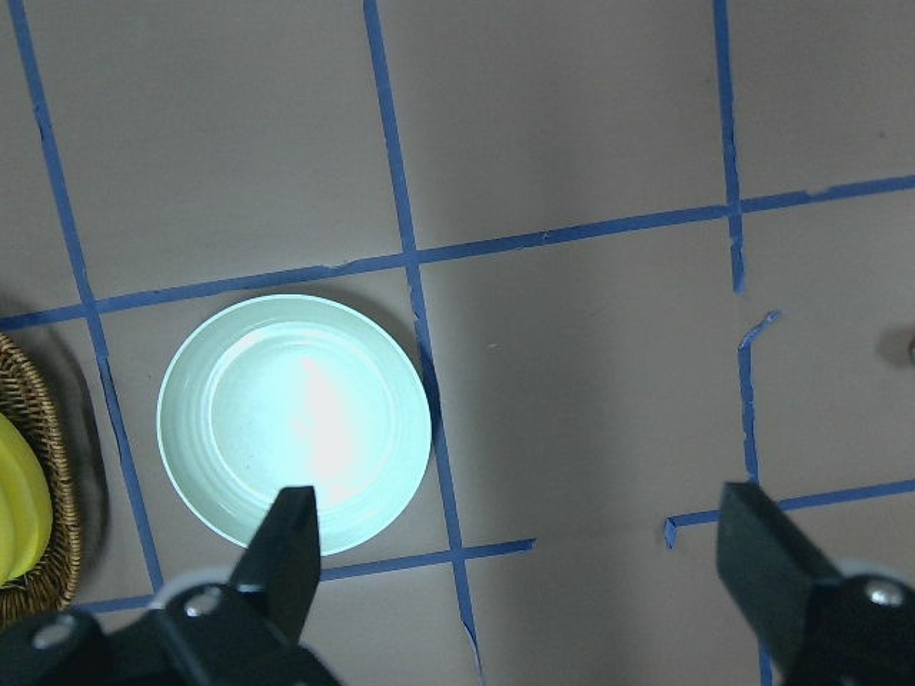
The pale mint plate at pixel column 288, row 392 sits on which side of the fingers, left or right? Return JSON. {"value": "left"}
How far forward of the tool tip is the pale mint plate, along the tool axis? Report lengths in m. Round it. Return JSON. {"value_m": 0.33}
